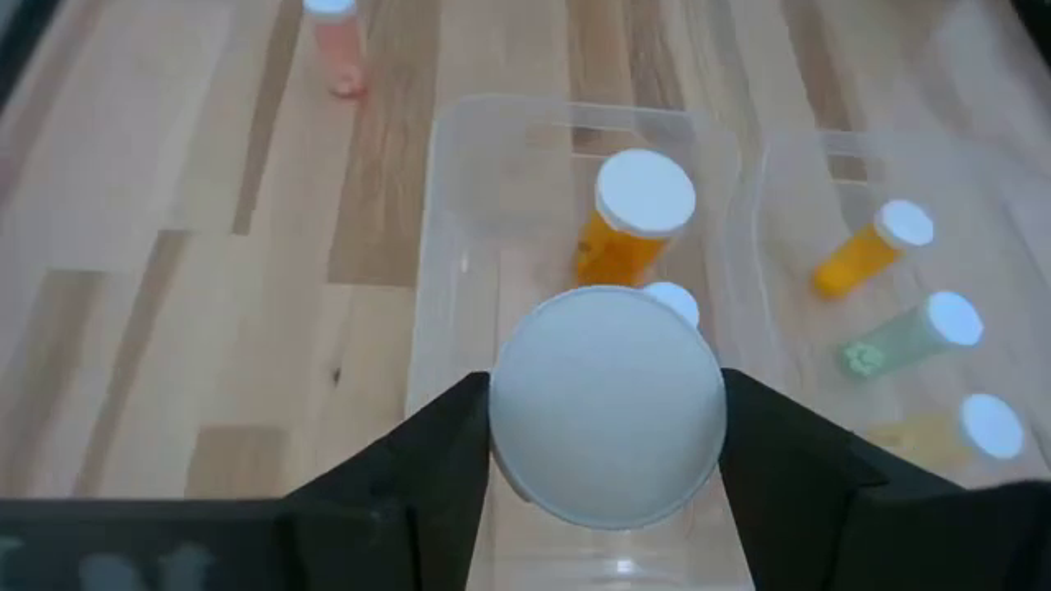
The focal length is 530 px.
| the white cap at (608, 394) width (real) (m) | 0.043 |
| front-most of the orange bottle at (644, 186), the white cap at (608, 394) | white cap |
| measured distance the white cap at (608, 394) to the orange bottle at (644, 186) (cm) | 15.8 |
